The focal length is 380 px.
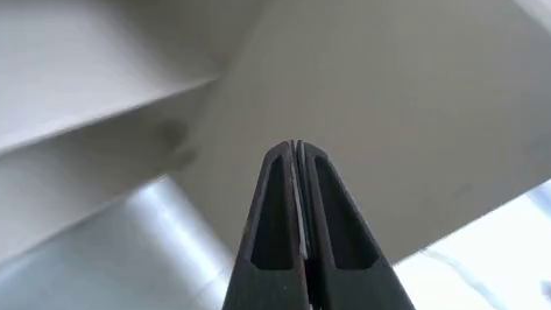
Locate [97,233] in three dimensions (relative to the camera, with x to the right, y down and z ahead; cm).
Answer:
(-37.2, 16.3, 77.2)

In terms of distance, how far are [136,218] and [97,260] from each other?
13.2 centimetres

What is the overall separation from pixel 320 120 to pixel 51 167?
0.480 m

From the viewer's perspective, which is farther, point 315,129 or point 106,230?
point 106,230

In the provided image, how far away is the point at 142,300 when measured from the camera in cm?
74.1

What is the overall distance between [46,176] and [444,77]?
642 mm

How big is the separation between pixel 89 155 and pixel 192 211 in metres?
0.227

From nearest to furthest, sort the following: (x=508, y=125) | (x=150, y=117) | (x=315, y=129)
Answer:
(x=508, y=125), (x=315, y=129), (x=150, y=117)

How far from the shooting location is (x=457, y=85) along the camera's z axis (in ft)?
1.523

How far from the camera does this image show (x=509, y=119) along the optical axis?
44.7cm

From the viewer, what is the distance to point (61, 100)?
0.437 m

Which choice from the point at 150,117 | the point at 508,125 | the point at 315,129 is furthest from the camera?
the point at 150,117

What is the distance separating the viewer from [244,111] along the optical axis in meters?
0.617

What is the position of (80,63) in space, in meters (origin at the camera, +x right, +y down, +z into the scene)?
(-0.252, -0.118, 0.490)

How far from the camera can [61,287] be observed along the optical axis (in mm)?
673

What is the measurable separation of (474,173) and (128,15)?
55.9cm

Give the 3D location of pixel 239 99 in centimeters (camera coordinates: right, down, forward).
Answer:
(-5.9, -8.8, 61.0)

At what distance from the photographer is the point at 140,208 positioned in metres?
0.865

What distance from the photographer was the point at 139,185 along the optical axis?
2.441 feet

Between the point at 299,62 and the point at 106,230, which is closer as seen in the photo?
the point at 299,62

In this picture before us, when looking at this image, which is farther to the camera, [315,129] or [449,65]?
[315,129]

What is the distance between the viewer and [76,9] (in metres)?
0.549

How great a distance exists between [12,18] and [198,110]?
0.284 m
